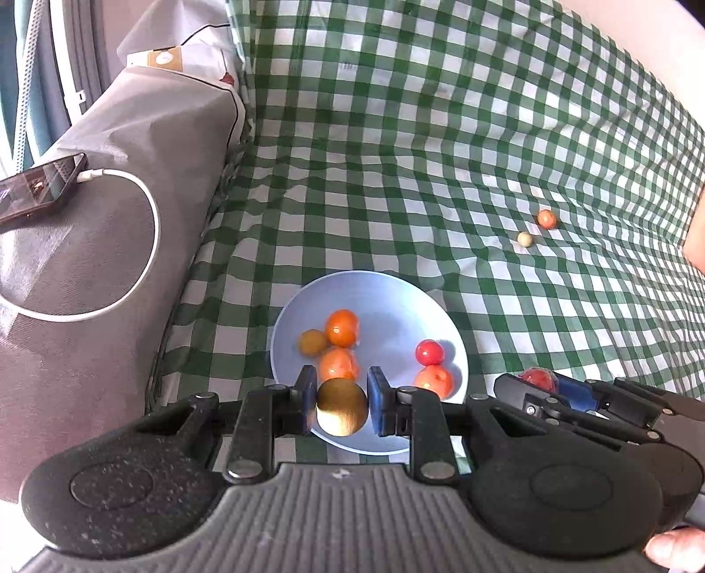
- what is distance of the surface at x=544, y=124 to the camera
- 50.2 centimetres
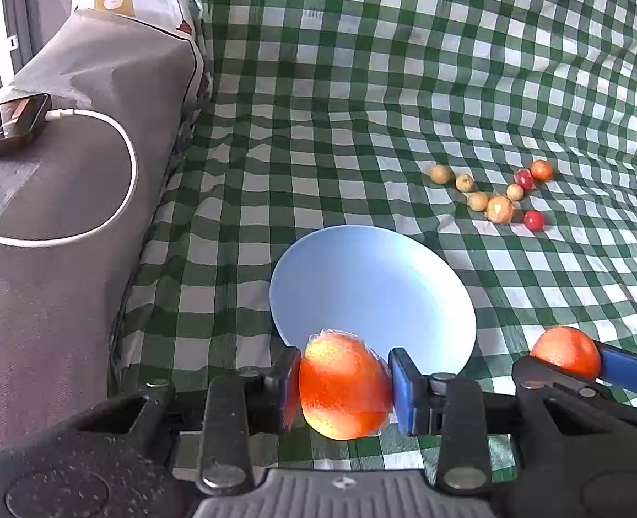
- what is distance of the surface at x=509, y=92 to the camera
- 63.2 centimetres
